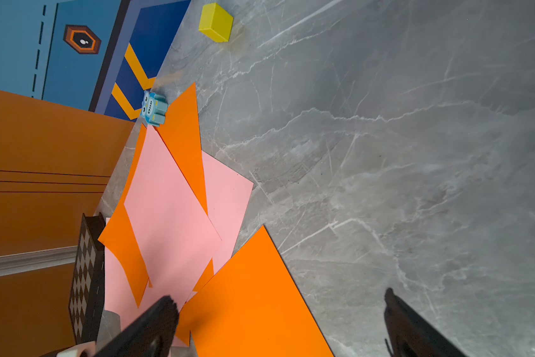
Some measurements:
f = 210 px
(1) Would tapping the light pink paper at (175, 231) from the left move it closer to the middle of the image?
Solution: yes
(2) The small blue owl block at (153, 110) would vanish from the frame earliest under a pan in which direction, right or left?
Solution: right
